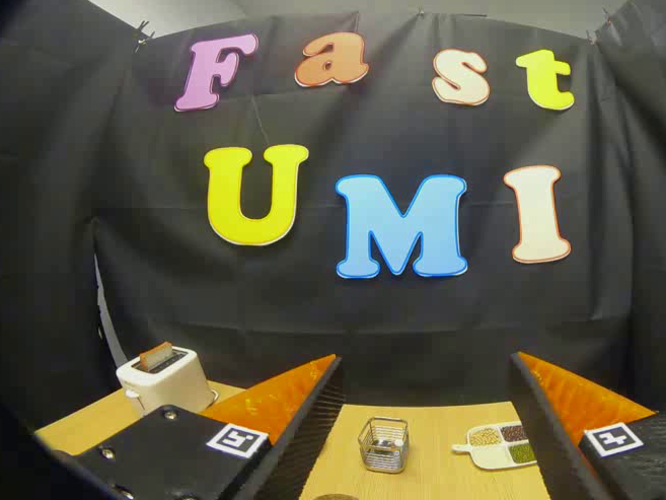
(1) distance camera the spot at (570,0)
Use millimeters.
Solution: Around 752mm.
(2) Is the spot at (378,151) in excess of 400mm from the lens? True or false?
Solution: True.
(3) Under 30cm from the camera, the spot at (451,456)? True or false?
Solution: False.
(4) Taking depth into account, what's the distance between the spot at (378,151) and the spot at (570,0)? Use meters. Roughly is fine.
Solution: Around 1.27m.
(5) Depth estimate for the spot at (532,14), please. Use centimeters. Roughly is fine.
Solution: Around 83cm.
